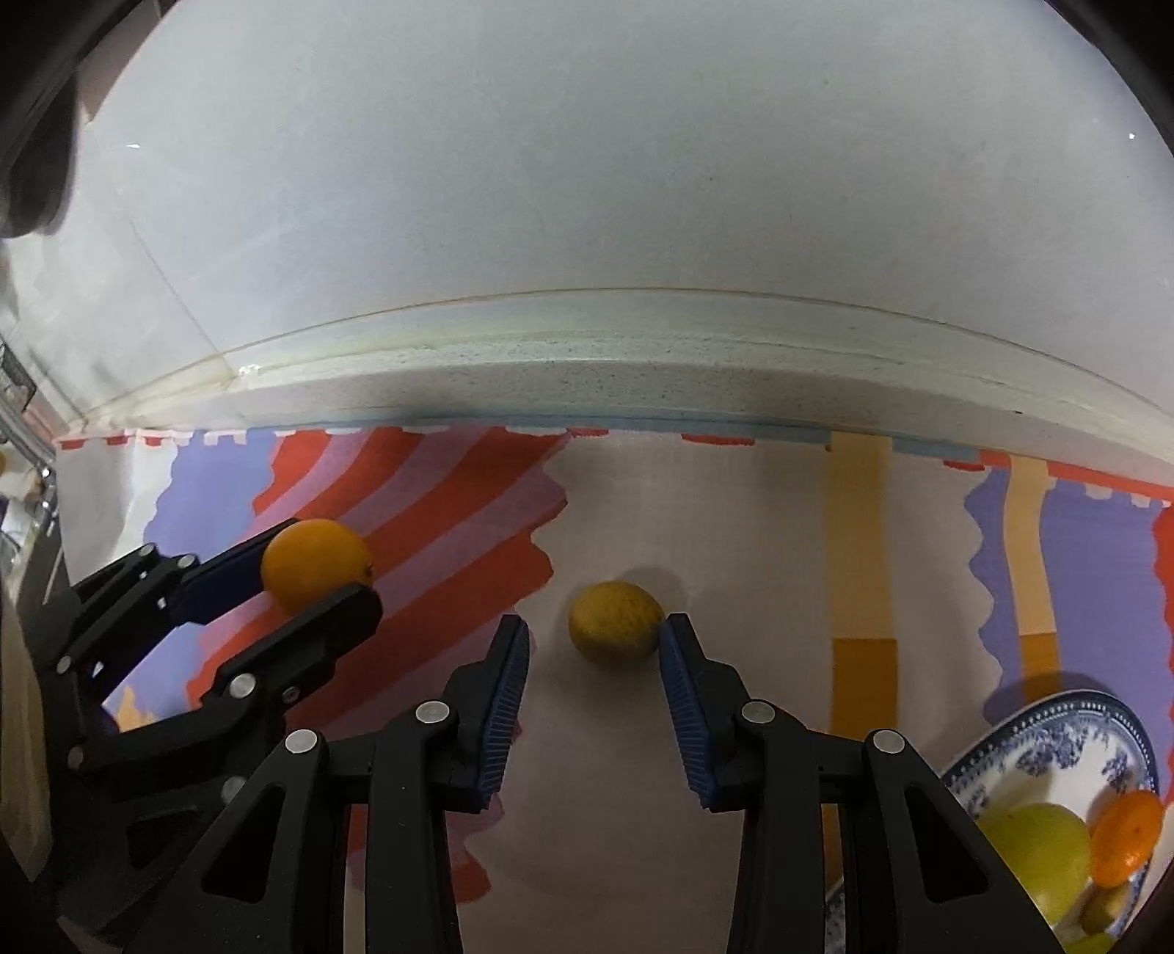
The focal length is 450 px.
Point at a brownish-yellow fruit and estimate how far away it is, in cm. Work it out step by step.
Position in the image: (613, 621)
Endpoints: (572, 640), (659, 605)
Apparent span = sqrt((659 - 572)^2 + (640 - 605)^2) = 94 px
True span ≈ 2.6 cm
Depth = focal length * true span / apparent span = 450 * 2.6 / 94 = 12.4 cm
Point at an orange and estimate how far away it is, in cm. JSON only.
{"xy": [312, 558], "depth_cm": 11.2}
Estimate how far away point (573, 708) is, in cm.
12.9
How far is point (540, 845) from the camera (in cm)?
10.7
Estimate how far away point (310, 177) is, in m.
0.101
